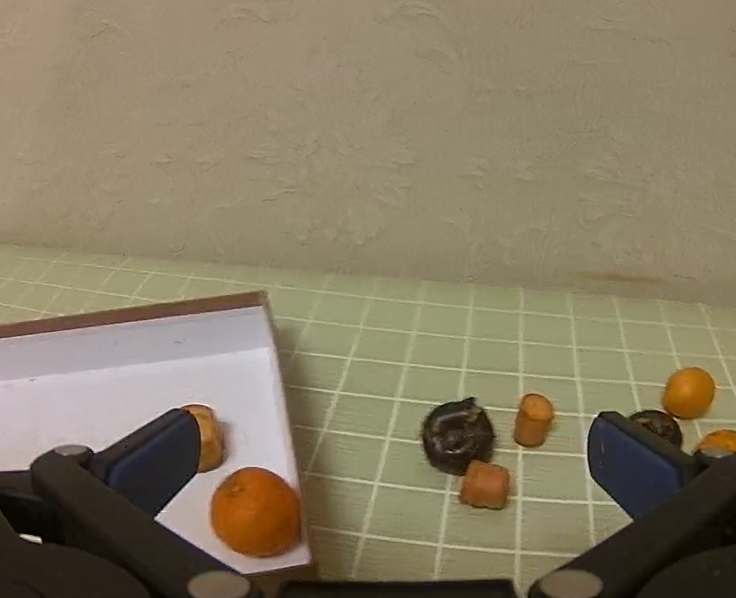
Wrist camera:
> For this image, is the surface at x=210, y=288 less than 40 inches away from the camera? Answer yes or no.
Yes
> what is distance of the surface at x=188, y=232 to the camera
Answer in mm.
Approximately 510 millimetres
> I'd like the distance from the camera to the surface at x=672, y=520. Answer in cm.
Approximately 7 centimetres
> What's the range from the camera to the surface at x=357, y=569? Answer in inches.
Approximately 10 inches
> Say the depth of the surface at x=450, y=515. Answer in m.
Approximately 0.28 metres
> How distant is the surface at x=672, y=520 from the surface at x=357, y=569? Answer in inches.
Approximately 8 inches
